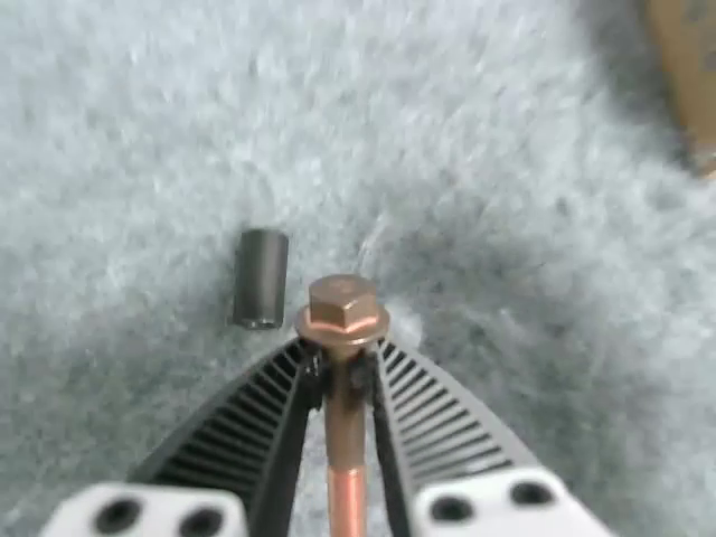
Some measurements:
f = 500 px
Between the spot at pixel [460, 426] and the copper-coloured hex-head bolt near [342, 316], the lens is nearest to the spot at pixel [460, 426].
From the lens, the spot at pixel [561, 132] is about 23.2 centimetres away.
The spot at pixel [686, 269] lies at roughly 21.2 centimetres from the camera.
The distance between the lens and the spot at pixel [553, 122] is 23.4 centimetres.
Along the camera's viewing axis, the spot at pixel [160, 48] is 23.9 centimetres out.
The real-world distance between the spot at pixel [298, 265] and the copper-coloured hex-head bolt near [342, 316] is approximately 9.9 centimetres.
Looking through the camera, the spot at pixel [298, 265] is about 20.6 centimetres away.
